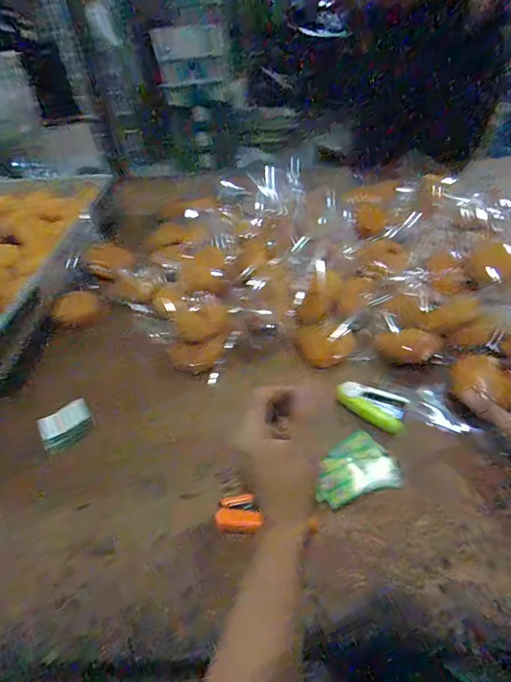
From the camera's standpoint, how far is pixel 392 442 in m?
0.52

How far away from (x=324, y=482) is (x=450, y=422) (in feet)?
0.59

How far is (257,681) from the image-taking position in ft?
1.05

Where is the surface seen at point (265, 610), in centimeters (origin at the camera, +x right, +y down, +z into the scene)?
(0.9, 23.4, 36.0)

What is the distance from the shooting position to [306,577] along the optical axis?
386mm

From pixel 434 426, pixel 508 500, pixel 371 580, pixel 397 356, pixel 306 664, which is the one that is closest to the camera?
pixel 306 664

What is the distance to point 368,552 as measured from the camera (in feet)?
1.34

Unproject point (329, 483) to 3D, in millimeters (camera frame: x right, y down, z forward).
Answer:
(83, 159, 460)

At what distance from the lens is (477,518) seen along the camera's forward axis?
16.62 inches

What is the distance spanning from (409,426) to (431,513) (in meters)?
0.11

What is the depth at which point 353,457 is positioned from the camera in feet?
1.60

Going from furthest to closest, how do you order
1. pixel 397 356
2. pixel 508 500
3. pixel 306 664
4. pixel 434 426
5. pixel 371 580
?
pixel 397 356, pixel 434 426, pixel 508 500, pixel 371 580, pixel 306 664

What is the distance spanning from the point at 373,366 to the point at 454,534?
23.5 centimetres

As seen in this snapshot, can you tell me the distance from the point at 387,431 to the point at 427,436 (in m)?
0.05

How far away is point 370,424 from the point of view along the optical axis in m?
0.54

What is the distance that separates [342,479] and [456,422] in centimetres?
16.2

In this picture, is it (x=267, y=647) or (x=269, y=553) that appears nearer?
(x=267, y=647)

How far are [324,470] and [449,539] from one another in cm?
13.8

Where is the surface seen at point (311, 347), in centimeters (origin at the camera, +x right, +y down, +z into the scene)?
(8.2, 1.0, 61.1)

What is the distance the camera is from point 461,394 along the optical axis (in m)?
0.51

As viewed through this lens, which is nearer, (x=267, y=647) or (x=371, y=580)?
(x=267, y=647)

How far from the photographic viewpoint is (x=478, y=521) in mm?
421

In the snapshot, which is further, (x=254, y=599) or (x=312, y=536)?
(x=312, y=536)
